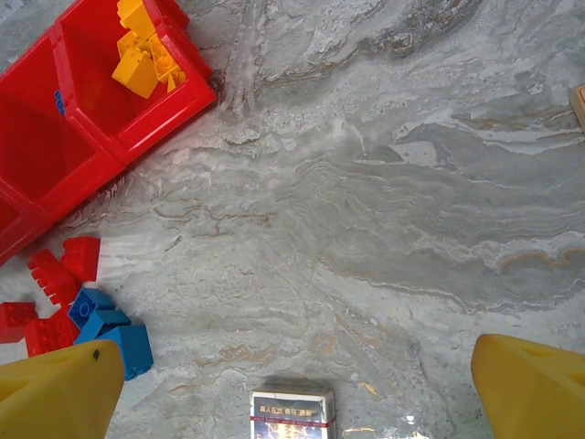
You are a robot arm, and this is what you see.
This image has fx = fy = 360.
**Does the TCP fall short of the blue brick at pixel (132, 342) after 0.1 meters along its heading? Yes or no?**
Yes

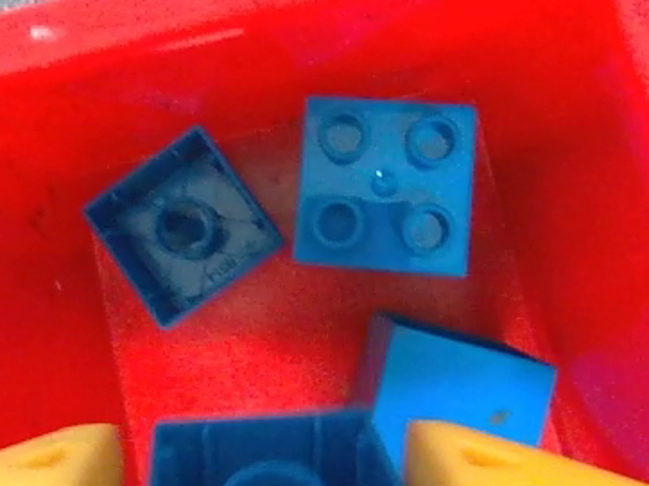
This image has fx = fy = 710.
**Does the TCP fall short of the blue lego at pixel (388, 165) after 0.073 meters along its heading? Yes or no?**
No

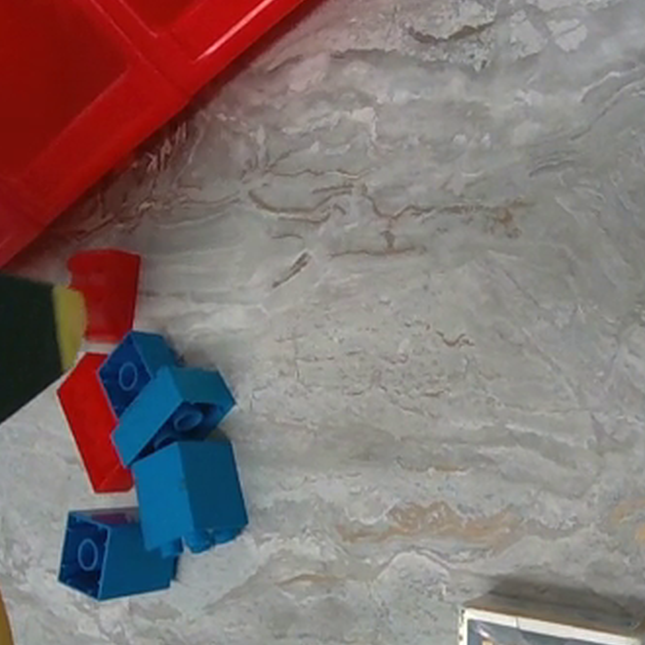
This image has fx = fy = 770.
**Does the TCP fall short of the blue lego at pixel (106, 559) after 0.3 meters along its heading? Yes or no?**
No

